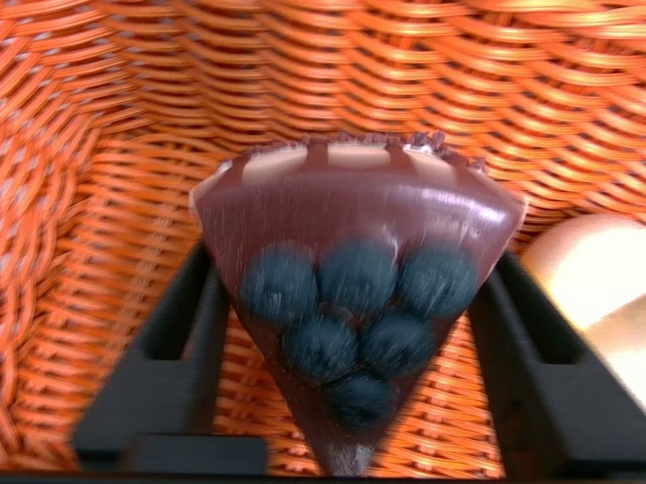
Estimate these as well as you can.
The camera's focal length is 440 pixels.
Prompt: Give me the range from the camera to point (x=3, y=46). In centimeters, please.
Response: 11.7 cm

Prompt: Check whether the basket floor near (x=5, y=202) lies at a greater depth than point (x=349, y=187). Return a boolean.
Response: true

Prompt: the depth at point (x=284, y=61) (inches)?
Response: 5.0 in

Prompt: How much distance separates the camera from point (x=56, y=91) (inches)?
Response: 5.4 in

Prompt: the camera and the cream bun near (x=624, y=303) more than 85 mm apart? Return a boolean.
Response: true

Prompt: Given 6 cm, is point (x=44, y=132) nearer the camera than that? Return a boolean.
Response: false

